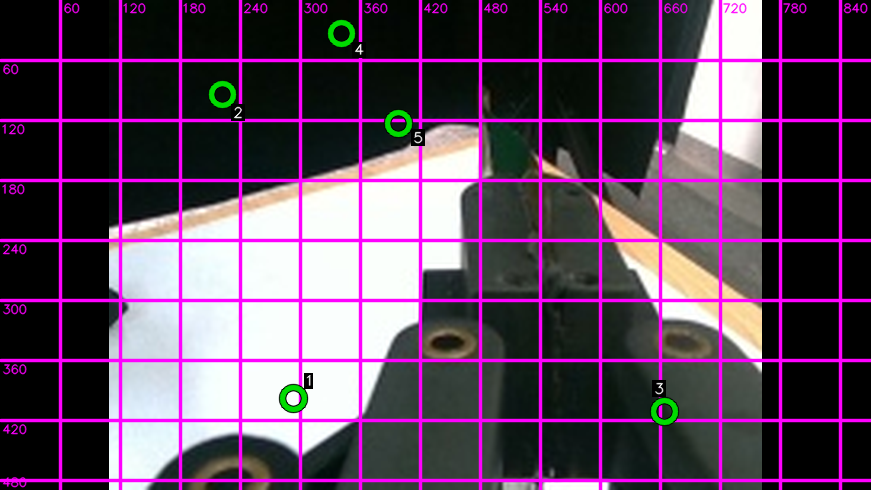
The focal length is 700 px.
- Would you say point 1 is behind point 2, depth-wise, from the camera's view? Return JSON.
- {"answer": false}
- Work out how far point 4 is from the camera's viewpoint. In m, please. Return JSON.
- {"answer_m": 1.36}
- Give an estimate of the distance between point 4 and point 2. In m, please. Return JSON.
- {"answer_m": 0.26}
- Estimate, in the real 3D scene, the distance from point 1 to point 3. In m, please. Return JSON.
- {"answer_m": 0.38}
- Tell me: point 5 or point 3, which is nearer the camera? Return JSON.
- {"answer": "point 3"}
